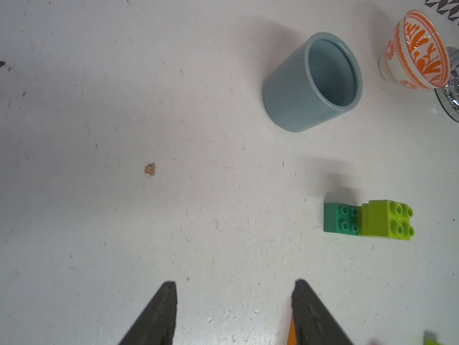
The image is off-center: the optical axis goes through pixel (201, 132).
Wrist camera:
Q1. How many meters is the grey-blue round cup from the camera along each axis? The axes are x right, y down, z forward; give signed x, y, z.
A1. (0.105, -0.093, 0.256)

